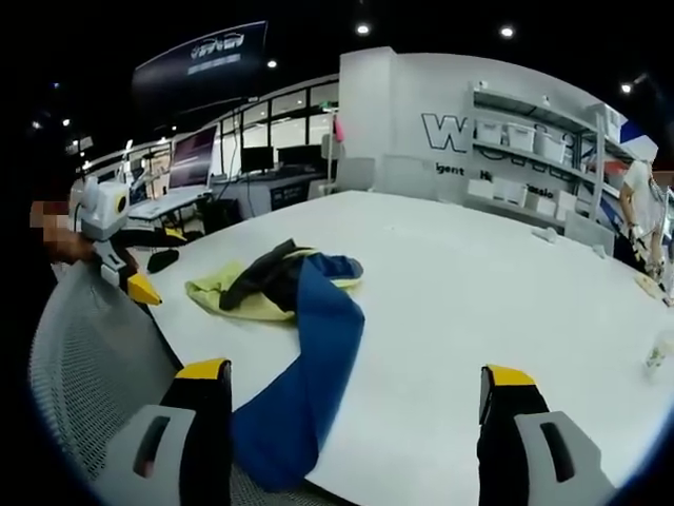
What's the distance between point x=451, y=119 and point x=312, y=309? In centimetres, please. 285.4
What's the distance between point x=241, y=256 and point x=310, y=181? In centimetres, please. 229.7
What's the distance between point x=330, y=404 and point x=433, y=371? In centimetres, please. 11.5
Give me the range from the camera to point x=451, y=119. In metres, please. 2.076
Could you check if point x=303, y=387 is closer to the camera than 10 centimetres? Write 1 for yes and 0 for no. 0
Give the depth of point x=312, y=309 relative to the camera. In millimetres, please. 263
